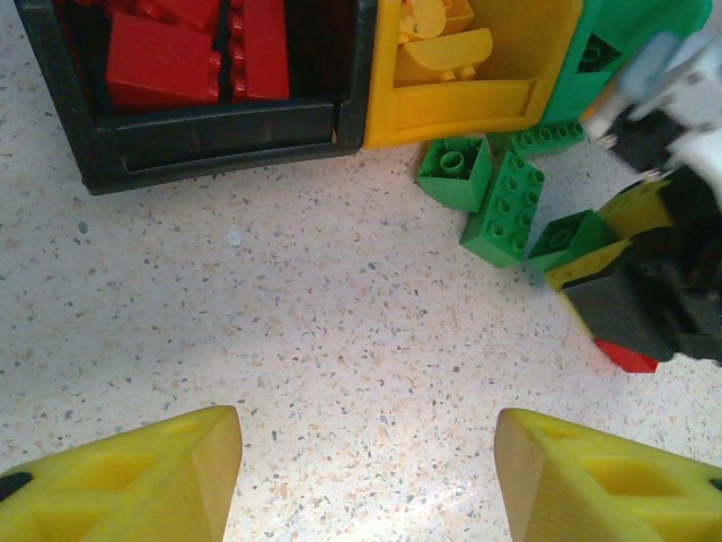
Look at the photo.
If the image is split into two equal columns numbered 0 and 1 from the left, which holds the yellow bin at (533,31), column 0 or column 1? Column 1.
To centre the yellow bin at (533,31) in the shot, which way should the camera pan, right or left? Right.
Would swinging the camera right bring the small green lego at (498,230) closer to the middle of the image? Yes.
